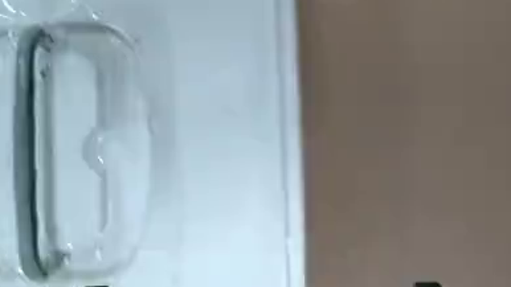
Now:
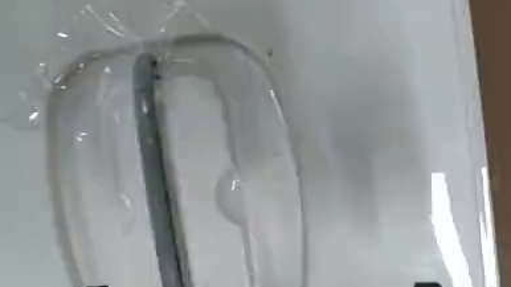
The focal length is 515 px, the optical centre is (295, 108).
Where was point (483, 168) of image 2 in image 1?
[292, 147]
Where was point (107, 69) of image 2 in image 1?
[13, 43]
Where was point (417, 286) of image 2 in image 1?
on the gripper
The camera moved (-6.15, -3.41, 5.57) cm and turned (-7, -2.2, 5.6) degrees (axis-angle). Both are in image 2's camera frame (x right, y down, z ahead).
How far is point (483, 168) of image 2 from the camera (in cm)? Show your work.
In image 1: (292, 147)
Lens distortion: small
With the camera's turn undone = (292, 147) rotated by (7, 2.2, -5.6) degrees = (313, 83)
Disparity in x = 313 - 483 = -170 px
Pixels from centre = 313 - 295 = 18 px
Depth = (focal length * move right - pixels from centre * move ahead) / disparity = (515 * (-6.15) - 18 * 5.57) / (-170) = (-3167.25 - 100.26) / (-170) = -3267.51 / (-170) = 19.2 cm
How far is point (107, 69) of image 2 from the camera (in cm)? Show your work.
In image 1: (13, 43)
Lens distortion: small
With the camera's turn undone = (13, 43) rotated by (7, 2.2, -5.6) degrees = (25, 7)
Disparity in x = 25 - 107 = -82 px
Pixels from centre = 25 - 295 = -270 px
Depth = (focal length * move right - pixels from centre * move ahead) / disparity = (515 * (-6.15) - (-270) * 5.57) / (-82) = (-3167.25 - (-1503.9)) / (-82) = -1663.35 / (-82) = 20.3 cm
